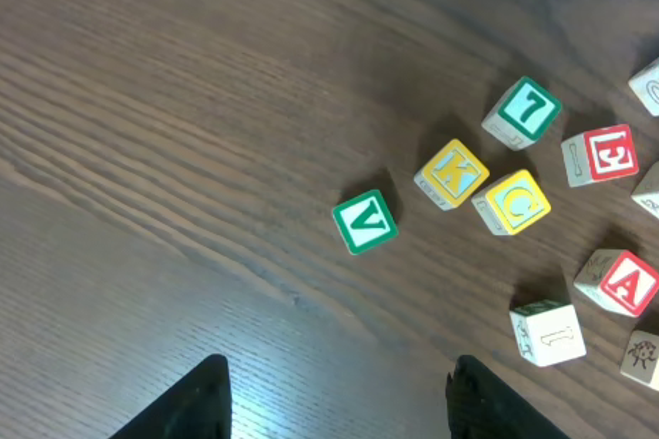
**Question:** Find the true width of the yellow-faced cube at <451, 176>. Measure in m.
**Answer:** Somewhere near 0.034 m.

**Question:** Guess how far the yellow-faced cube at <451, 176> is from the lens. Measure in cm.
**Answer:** It's 27.1 cm away.

